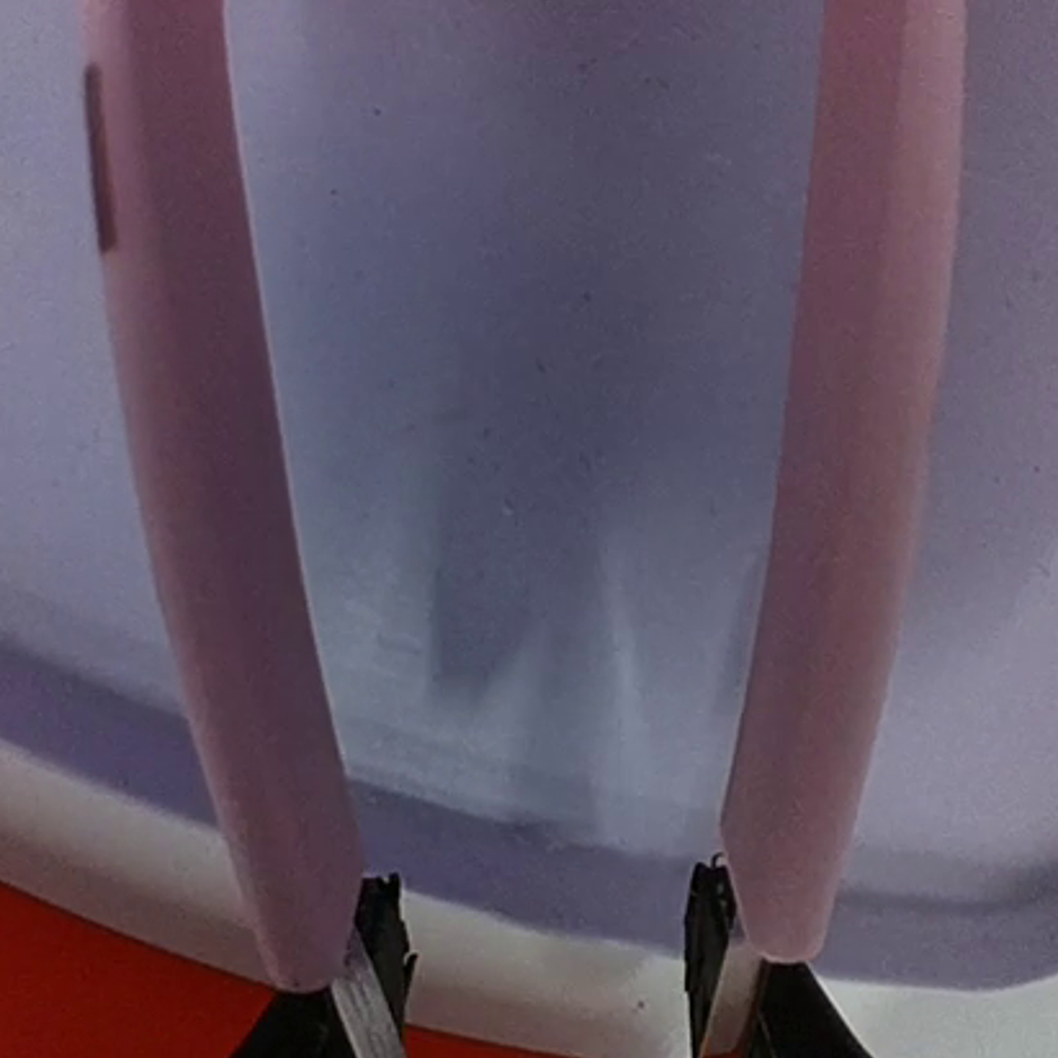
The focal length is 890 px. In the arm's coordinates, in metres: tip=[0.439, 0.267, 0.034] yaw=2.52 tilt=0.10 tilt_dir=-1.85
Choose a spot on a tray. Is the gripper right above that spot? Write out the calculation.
Tray: pixel (523, 73)
Spot straight below the gripper: (548, 766)
Gap right in the picture ≈ -0.002 m
Gap up in the picture ≈ 0.090 m
Picture right, in the arm's axes = (cos(yaw), sin(yaw)) = (cos(2.52), sin(2.52)) = (-0.813, 0.582)
Picture up, in the arm's axes = (-sin(yaw), cos(yaw)) = (-0.582, -0.813)
Move = gap right · picture right + gap up · picture up = -0.002 · (-0.813, 0.582) + 0.090 · (-0.582, -0.813) = (-0.051, -0.074) m
Target = tip + move = (0.439, 0.267) + (-0.051, -0.074) = (0.388, 0.193) m
Length of the move = √((-0.051)² + (-0.074)²) = 0.090 m
Lined up (within 0.02 m)? 0.090 ≥ 0.02, so no
